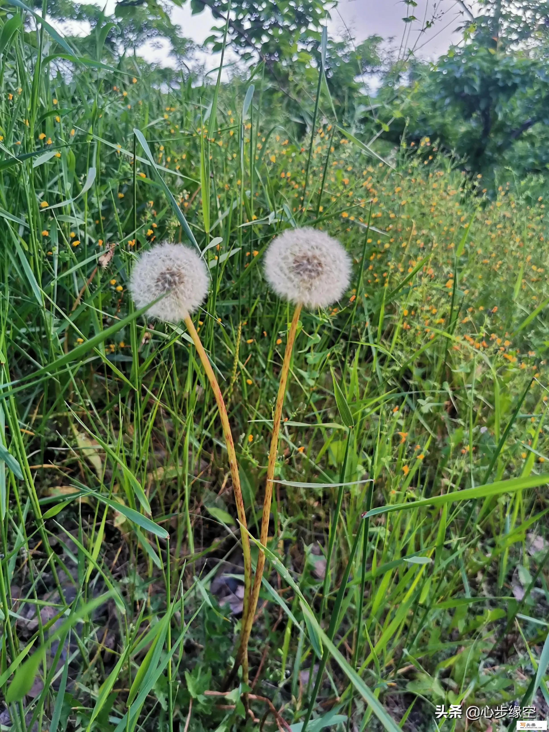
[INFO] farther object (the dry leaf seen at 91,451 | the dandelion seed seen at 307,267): the dry leaf
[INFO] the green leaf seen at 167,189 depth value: 26.7 centimetres
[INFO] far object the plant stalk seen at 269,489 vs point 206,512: point 206,512
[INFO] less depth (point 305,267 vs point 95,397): point 305,267
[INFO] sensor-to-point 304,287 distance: 27.7 centimetres
